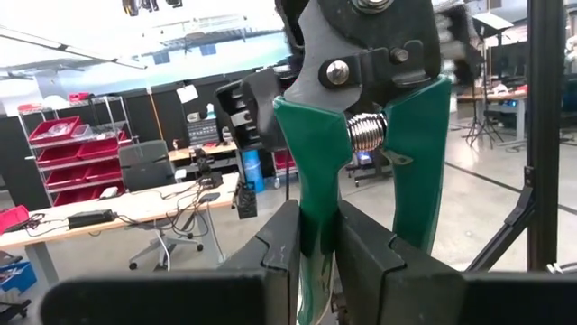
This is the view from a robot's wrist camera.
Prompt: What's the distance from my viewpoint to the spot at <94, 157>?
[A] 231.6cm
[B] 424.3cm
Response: [B]

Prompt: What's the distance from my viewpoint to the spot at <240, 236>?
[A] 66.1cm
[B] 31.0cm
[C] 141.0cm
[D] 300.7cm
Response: [D]

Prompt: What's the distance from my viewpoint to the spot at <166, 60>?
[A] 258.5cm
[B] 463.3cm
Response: [B]

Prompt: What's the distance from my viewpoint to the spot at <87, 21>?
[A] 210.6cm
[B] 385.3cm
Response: [B]

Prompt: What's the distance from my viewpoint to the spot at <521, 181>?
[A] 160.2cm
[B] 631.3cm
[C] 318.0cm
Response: [C]

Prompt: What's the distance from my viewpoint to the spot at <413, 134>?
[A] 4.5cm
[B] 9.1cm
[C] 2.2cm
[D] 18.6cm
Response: [B]

